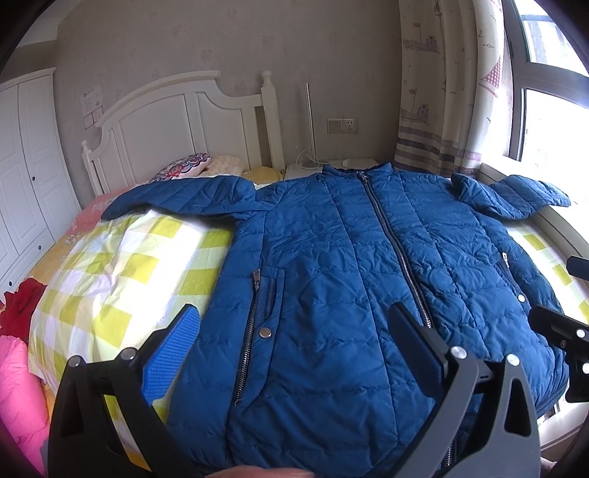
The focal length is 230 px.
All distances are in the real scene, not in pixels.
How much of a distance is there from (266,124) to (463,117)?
0.969 metres

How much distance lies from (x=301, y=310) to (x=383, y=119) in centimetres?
128.2

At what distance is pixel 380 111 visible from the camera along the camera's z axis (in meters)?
1.093

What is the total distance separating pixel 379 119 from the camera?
1.121m

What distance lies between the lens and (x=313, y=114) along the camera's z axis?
1.121 metres

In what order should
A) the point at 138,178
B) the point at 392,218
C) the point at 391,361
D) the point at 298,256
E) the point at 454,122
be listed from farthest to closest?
the point at 138,178 > the point at 454,122 > the point at 392,218 > the point at 298,256 > the point at 391,361

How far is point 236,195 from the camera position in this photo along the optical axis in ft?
1.464

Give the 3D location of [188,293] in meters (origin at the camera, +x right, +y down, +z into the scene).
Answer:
(-0.157, 0.076, 0.304)

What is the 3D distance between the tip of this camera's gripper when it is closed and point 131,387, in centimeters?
9.9

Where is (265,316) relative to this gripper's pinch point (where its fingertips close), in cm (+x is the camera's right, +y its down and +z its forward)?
(-3.3, 5.0, 12.1)

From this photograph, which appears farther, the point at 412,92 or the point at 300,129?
the point at 300,129

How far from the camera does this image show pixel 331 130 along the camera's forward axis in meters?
1.175

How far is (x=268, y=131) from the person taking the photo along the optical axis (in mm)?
1149

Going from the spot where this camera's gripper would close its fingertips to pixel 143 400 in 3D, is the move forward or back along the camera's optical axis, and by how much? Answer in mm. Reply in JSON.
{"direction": "back", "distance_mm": 88}

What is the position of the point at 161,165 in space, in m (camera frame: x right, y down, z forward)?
(-0.867, -0.500, 1.241)

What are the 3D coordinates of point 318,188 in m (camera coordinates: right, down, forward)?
(0.055, -0.126, 0.516)

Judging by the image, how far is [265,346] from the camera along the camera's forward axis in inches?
8.51

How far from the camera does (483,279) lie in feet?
0.775

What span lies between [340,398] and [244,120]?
1.297m

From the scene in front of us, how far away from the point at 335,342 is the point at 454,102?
36.05 inches

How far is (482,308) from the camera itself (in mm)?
199

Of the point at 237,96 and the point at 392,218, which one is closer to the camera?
the point at 392,218

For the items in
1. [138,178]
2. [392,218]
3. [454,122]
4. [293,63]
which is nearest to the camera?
[392,218]

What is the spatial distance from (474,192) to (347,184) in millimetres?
312

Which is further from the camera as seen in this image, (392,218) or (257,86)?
(257,86)

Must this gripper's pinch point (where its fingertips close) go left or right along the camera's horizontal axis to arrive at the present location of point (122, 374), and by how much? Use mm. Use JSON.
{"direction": "left", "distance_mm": 58}

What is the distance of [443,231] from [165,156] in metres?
1.489
